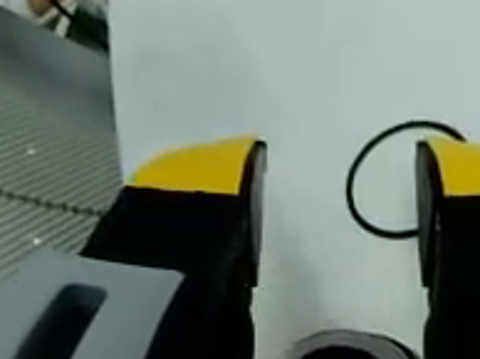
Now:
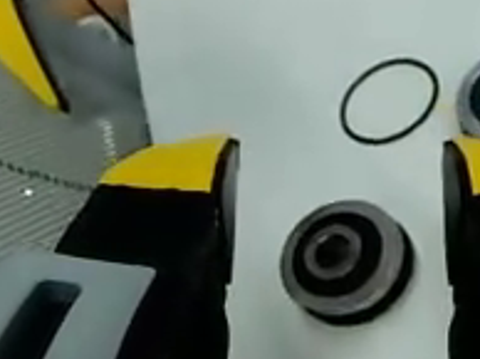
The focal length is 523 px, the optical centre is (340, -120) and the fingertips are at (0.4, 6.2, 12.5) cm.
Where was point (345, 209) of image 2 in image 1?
[341, 341]
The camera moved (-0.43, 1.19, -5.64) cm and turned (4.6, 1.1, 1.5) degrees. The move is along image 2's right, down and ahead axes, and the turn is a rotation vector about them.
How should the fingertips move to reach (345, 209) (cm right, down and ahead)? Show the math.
In image 1: (341, 341)
Lens distortion: too large to triangulate
Depth by eye ≈ 14.9 cm
Right of the camera ≈ 0.2 cm
Down from the camera ≈ 10.9 cm
From the fingertips = (right, down, depth) − fingertips = (0.2, 10.9, 14.9) − (0.4, 6.2, 12.5) = (-0.2, 4.7, 2.4) cm
Would closing now pinch that exact spot? no
